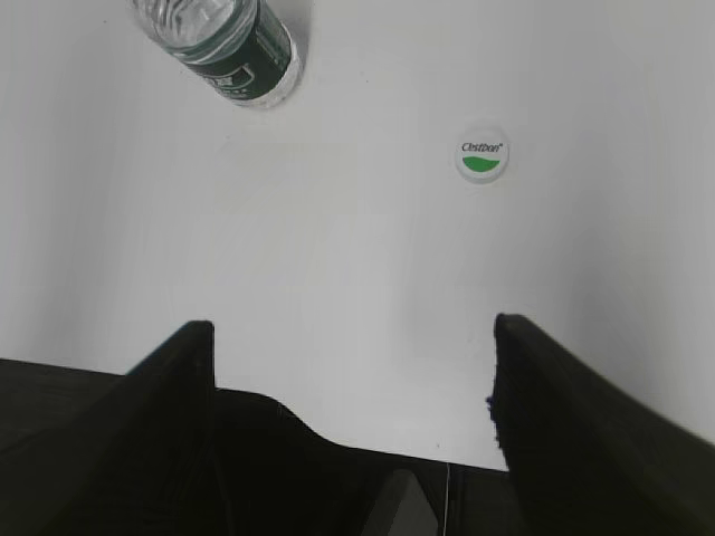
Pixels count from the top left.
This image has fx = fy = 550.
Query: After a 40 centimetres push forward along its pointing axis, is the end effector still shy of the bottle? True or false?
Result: false
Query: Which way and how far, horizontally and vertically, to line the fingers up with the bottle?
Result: left by 6.0 centimetres, up by 5.2 centimetres
